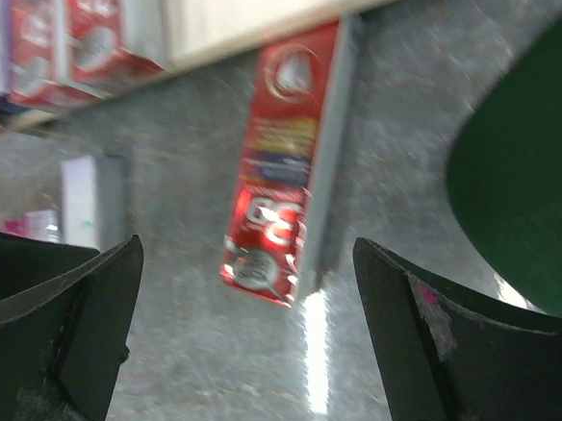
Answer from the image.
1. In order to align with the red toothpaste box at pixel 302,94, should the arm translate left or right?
From what I can see, right.
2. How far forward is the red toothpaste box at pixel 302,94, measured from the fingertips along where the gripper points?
Roughly 11.9cm ahead of the tips.
